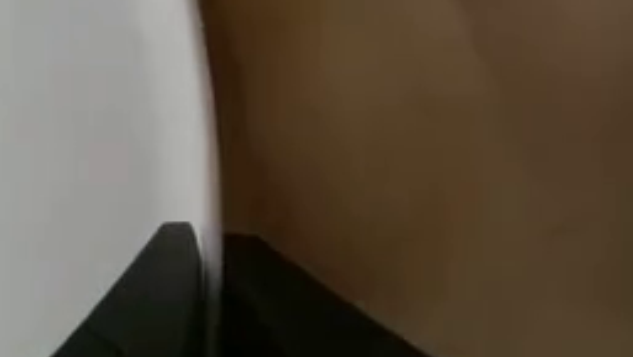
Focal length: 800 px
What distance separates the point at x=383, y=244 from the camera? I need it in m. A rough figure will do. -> 0.13
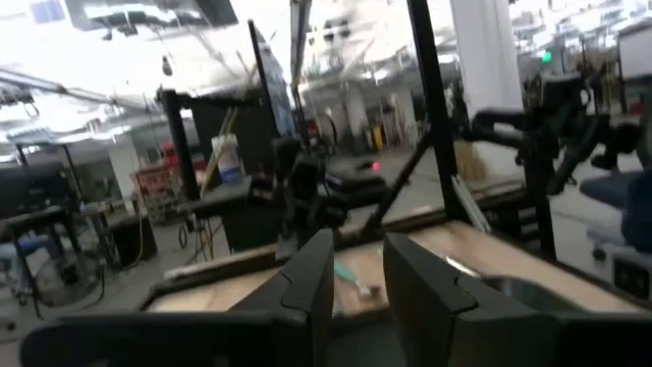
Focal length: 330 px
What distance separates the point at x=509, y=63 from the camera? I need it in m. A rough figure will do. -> 3.34
